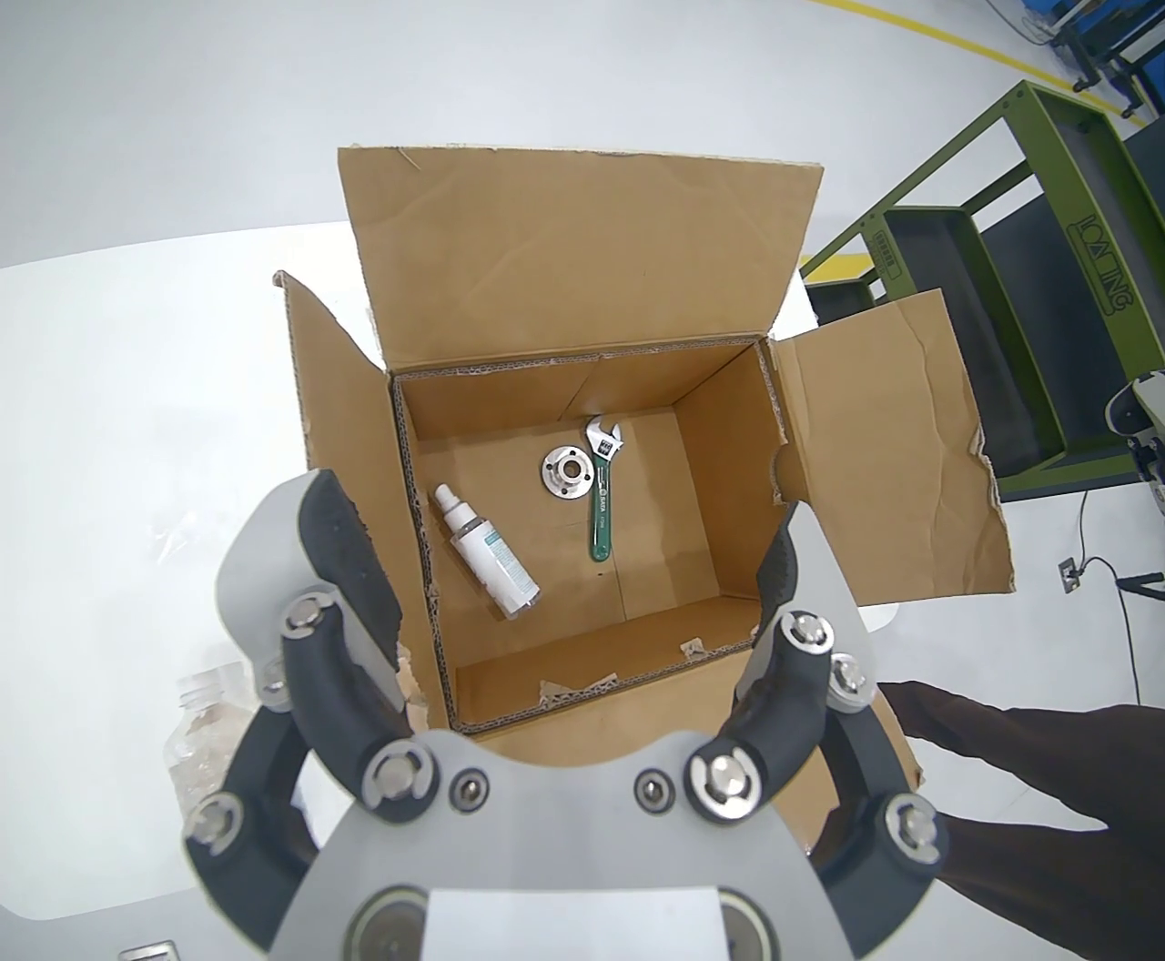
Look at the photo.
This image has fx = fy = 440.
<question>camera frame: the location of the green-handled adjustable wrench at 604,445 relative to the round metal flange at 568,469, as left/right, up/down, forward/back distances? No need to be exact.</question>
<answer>4 cm to the right / 2 cm up / 1 cm forward</answer>
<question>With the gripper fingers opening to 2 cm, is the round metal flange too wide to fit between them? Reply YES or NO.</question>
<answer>YES</answer>
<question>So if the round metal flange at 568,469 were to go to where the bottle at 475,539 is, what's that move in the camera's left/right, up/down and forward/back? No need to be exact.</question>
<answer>8 cm to the left / 6 cm down / 6 cm back</answer>
